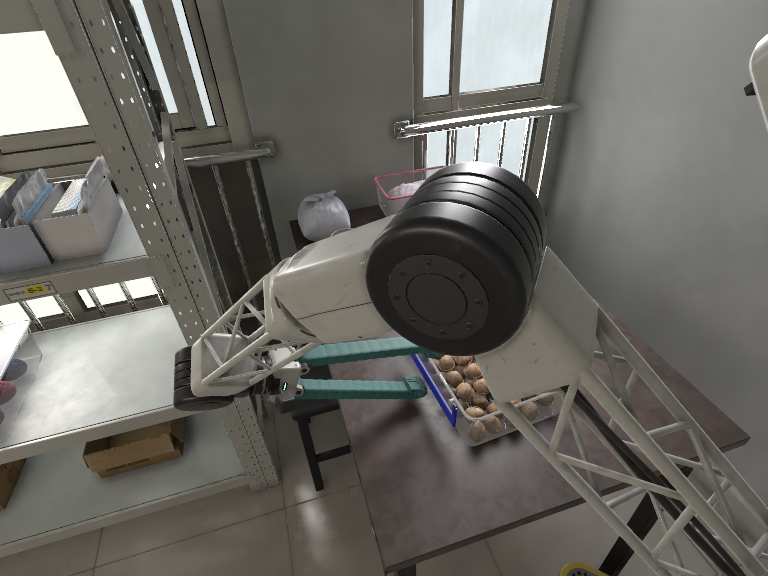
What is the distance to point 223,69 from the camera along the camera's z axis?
1331 millimetres

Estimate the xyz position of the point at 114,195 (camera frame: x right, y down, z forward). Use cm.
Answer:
(-67.8, -23.3, 110.5)

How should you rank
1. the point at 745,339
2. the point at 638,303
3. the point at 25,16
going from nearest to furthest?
the point at 25,16
the point at 745,339
the point at 638,303

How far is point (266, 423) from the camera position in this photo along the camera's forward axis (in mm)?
1791

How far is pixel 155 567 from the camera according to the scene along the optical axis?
138.4 cm

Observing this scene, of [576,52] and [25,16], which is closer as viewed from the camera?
[25,16]

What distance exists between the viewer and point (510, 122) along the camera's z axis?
1.758 meters

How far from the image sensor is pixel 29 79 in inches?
48.88

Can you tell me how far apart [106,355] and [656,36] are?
1.972 meters

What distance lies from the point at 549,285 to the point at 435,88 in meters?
1.446

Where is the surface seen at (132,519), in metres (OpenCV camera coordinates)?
(-0.863, 0.794, 1.506)

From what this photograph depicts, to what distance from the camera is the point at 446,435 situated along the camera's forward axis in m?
0.858

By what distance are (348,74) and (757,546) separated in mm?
1449

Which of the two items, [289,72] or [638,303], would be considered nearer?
[289,72]

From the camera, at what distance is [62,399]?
127.0 centimetres

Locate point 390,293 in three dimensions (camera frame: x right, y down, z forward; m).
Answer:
(0.005, 0.004, 0.342)

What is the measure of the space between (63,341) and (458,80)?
1.627 meters

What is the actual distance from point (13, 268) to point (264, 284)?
79.5 cm

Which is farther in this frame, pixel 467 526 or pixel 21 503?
pixel 21 503

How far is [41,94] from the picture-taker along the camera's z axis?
1.269 meters

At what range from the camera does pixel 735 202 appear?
47.48 inches

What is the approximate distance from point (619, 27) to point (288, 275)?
158.9cm

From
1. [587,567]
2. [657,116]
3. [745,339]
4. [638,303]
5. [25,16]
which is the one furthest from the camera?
[638,303]
